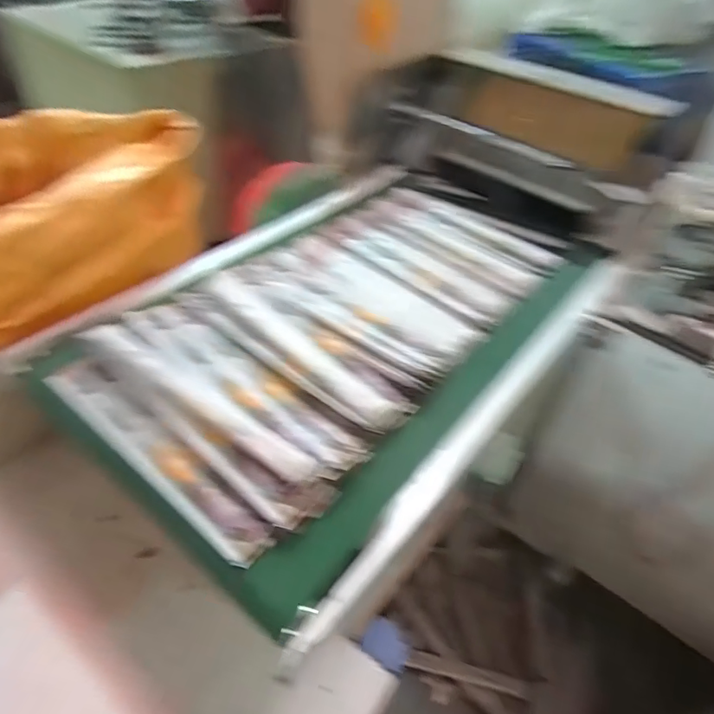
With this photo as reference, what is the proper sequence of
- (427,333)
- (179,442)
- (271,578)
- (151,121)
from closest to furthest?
(271,578)
(179,442)
(427,333)
(151,121)

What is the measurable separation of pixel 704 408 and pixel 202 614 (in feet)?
2.259

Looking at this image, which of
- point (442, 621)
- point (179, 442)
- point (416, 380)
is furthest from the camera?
point (442, 621)

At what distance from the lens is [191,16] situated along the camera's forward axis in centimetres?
146.2

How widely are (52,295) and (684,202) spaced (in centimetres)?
79.6

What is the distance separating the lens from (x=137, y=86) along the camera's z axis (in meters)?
1.209

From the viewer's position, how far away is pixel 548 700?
88.7 cm

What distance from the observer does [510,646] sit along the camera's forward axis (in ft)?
3.091

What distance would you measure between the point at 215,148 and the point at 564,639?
1.400m

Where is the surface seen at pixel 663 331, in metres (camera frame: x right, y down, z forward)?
(0.384, -0.032, 0.646)

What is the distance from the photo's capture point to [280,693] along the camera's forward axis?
1.456 feet

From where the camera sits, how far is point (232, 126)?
139.2 cm

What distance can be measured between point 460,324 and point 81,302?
1.500ft

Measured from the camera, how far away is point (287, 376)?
505 mm

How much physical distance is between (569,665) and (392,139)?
986 mm

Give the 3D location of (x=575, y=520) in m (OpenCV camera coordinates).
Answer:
(0.381, 0.286, 0.889)

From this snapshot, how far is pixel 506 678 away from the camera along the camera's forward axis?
0.910m

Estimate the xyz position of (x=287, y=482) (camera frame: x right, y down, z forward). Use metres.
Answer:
(-0.057, 0.103, 0.416)

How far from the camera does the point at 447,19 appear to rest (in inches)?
35.30

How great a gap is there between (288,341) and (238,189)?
1087 mm

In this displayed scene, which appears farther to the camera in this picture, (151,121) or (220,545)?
(151,121)

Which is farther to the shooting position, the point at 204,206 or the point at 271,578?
the point at 204,206

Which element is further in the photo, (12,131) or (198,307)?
(12,131)
